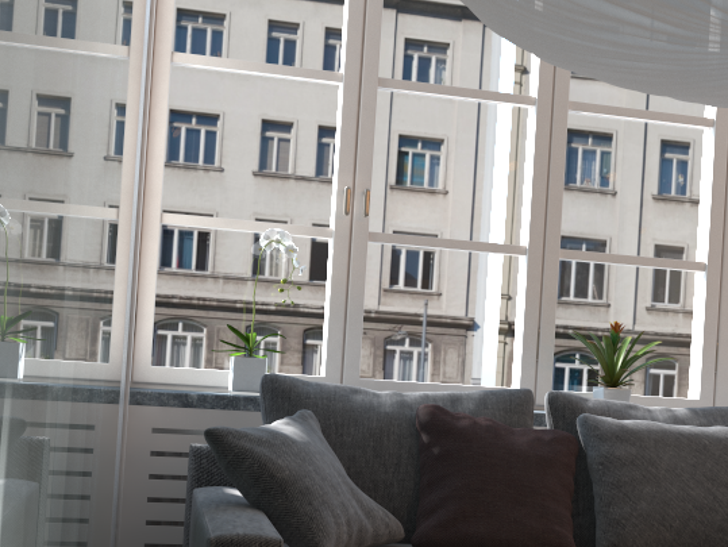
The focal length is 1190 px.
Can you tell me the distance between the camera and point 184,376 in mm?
3958

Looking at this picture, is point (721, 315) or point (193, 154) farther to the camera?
point (193, 154)

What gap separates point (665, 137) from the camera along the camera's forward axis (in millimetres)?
53497

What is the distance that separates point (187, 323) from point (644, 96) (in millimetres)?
24827

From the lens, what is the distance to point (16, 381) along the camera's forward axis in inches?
28.2

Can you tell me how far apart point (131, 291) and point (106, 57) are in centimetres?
208

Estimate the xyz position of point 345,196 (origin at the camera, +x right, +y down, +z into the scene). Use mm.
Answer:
(-61, -256, 4046)

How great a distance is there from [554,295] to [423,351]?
177 feet

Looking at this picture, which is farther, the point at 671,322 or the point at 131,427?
the point at 671,322

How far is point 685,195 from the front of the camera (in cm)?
5294

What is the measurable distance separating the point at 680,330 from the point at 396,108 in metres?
17.8

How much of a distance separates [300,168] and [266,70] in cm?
5642

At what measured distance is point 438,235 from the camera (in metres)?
58.5

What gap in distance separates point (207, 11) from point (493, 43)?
14.4 m

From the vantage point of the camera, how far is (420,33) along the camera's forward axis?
59.3 metres

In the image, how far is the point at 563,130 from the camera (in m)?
4.24

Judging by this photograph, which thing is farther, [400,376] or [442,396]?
[400,376]

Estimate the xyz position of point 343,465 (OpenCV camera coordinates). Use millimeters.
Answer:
(-56, 532, 3299)

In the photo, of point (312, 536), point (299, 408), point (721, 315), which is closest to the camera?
point (312, 536)

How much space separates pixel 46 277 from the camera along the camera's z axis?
2.83ft

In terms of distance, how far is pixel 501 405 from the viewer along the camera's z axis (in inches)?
138

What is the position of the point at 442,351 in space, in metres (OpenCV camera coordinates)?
(3.81, 3.81, 57.78)

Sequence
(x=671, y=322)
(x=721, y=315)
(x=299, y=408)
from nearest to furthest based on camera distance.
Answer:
1. (x=299, y=408)
2. (x=721, y=315)
3. (x=671, y=322)
